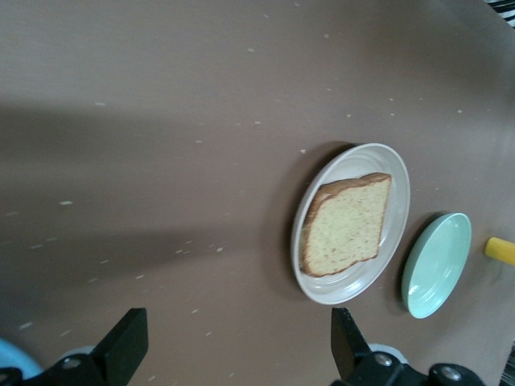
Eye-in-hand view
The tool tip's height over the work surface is 118 mm.
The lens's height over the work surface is 236 mm.
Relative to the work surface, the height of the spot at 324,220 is 25 mm.
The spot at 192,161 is 0 mm above the work surface.
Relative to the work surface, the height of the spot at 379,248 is 19 mm.
